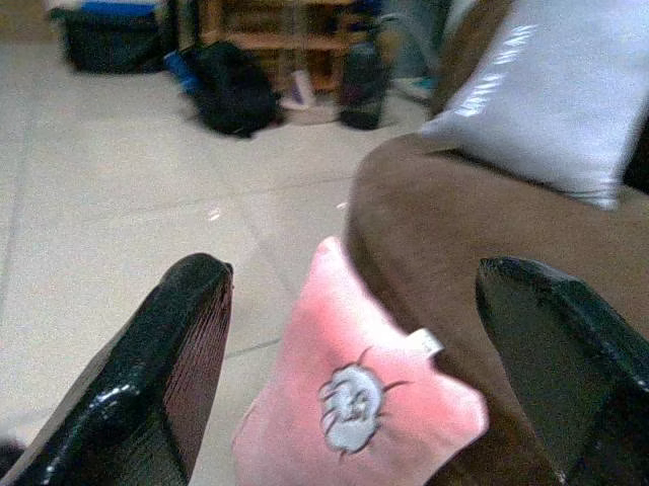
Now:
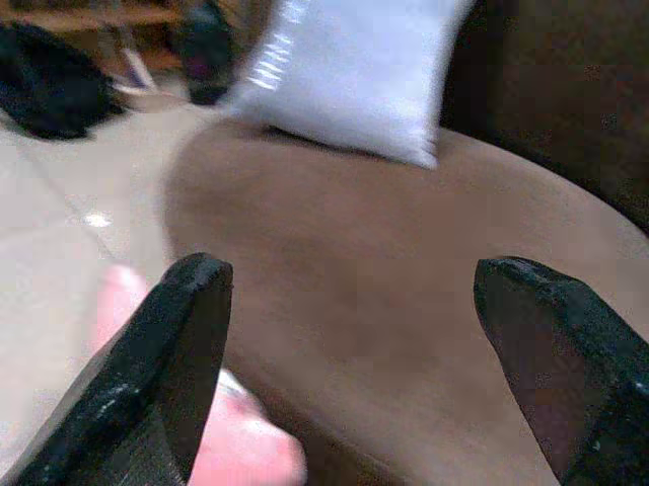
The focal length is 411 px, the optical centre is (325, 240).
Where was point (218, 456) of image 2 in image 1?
[416, 395]
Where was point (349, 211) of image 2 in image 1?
[533, 231]
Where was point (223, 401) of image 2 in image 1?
[419, 356]
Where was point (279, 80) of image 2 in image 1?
[480, 110]
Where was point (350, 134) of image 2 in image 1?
[536, 166]
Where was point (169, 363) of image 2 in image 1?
on the gripper
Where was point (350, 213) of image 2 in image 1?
[534, 233]
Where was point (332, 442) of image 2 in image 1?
[504, 420]
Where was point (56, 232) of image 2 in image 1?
[221, 210]
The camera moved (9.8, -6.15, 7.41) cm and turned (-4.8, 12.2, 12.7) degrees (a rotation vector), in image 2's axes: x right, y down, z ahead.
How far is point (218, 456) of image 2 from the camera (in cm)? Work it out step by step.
Same point in image 1: (416, 395)
Lens distortion: small
With the camera's turn undone = (416, 395) rotated by (4.8, -12.2, -12.7) degrees = (353, 340)
Shift in x = 353 - 218 = 135 px
Pixels from centre = 353 - 325 = 28 px
Depth = (focal length * move right - pixels from centre * move ahead) / shift = (411 * 9.8 - 28 * 7.41) / 135 = (4027.8 - 207.48) / 135 = 3820.32 / 135 = 28.3 cm
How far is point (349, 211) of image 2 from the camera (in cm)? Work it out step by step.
Same point in image 1: (533, 231)
Lens distortion: small
With the camera's turn undone = (533, 231) rotated by (4.8, -12.2, -12.7) degrees = (424, 165)
Shift in x = 424 - 349 = 75 px
Pixels from centre = 424 - 325 = 99 px
Depth = (focal length * move right - pixels from centre * move ahead) / shift = (411 * 9.8 - 99 * 7.41) / 75 = (4027.8 - 733.59) / 75 = 3294.21 / 75 = 43.9 cm
